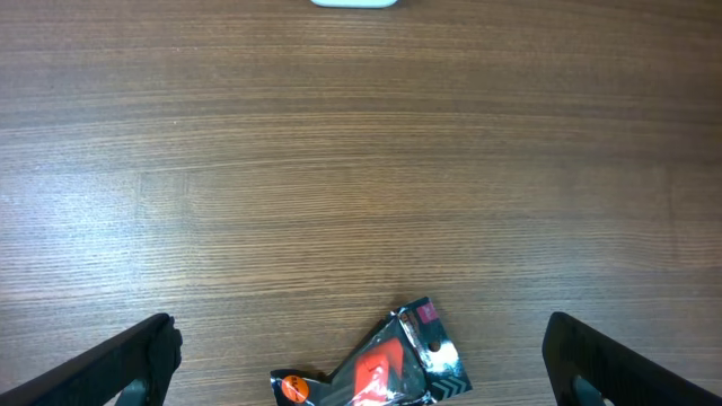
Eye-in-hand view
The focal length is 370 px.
Prompt: Find the depth of the wooden table seen at (340, 169).
Response: 0.318 meters

Prompt: Compute the depth of pixel (425, 147) in camera coordinates.
Response: 0.331 meters

Prompt: How far away from the viewer does pixel (238, 287) sit?
Response: 0.290 meters

Prompt: Please compute the straight-line distance between the wooden table seen at (340, 169) and pixel (583, 283).
Response: 0.241 meters

Prompt: Guess how far pixel (379, 231) is from the lens.
Response: 0.312 meters

Prompt: What's the depth of pixel (583, 213) in this frame?
Response: 0.338 meters

